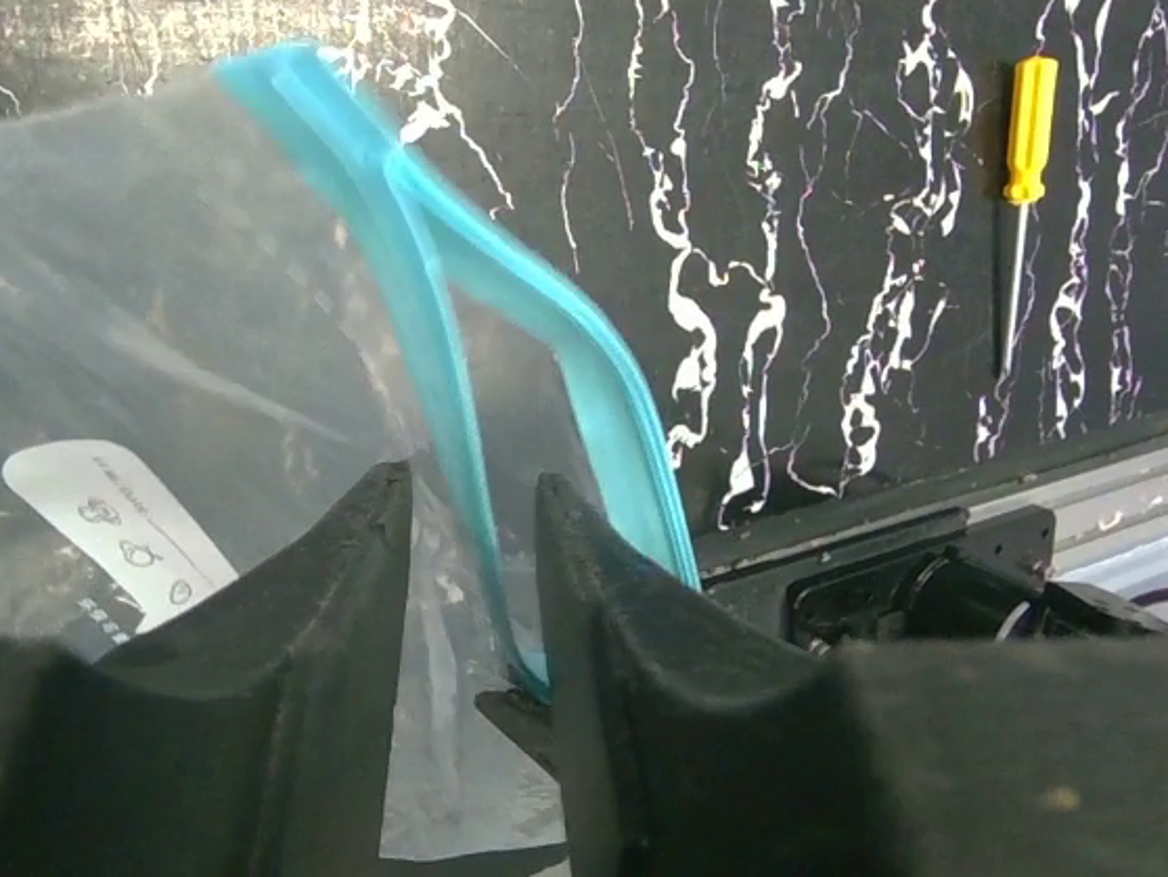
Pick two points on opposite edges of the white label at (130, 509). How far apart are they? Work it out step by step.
Actual size ≈ 3.4 cm
Edges: (84, 551), (162, 481)
Size in pixels = √((162 − 84)² + (551 − 481)²) = 105 px
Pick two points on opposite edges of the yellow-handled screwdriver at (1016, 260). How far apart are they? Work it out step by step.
Actual size ≈ 16.2 cm
Edges: (1005, 373), (1038, 57)
Size in pixels = √((1038 − 1005)² + (373 − 57)²) = 318 px
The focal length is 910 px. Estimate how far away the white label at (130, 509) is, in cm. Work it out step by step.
Depth = focal length × actual size / size in pixels = 910 × 3.4 / 105 = 29.5 cm
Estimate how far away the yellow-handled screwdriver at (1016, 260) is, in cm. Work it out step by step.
Depth = focal length × actual size / size in pixels = 910 × 16.2 / 318 = 46.4 cm
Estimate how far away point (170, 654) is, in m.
0.074
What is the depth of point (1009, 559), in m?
0.515
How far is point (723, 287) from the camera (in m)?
0.396
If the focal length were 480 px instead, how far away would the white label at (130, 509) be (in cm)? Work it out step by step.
Depth = focal length × actual size / size in pixels = 480 × 3.4 / 105 = 15.5 cm
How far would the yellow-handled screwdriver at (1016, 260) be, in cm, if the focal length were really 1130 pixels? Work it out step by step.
Depth = focal length × actual size / size in pixels = 1130 × 16.2 / 318 = 57.6 cm
